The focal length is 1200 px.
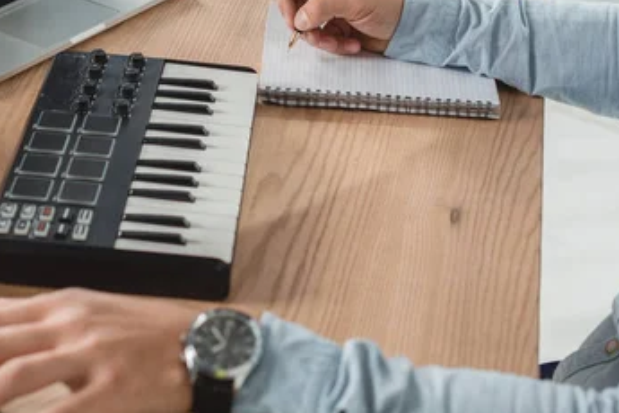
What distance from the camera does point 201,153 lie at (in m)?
0.99

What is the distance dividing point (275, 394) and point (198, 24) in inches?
23.7

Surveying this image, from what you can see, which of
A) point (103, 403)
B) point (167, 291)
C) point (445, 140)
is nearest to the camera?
point (103, 403)

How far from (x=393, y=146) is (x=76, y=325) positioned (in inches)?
16.9

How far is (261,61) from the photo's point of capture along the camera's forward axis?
1.19 metres

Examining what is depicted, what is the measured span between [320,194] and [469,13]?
0.31 meters

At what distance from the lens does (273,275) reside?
0.92 m

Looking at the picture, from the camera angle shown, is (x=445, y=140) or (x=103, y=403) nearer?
(x=103, y=403)

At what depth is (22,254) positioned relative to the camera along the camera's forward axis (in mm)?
856

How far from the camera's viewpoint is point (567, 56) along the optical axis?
1.22 m

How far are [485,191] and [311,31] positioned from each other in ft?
0.92

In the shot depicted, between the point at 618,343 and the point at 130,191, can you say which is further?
the point at 618,343

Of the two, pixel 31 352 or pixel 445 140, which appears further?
pixel 445 140

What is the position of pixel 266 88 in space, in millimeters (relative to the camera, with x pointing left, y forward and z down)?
(41, 1128, -111)

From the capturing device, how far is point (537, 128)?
1.15m

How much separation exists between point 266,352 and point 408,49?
1.73ft

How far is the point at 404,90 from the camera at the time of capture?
1157mm

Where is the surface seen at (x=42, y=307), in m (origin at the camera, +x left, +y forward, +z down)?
(0.17, 0.76, 0.07)

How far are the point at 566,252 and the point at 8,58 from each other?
4.64 ft

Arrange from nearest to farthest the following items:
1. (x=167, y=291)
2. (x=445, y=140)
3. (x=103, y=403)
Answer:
(x=103, y=403) → (x=167, y=291) → (x=445, y=140)

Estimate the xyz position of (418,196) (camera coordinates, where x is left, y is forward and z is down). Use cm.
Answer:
(-9, 103, -1)

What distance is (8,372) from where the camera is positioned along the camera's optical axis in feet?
2.30

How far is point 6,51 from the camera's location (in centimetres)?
115
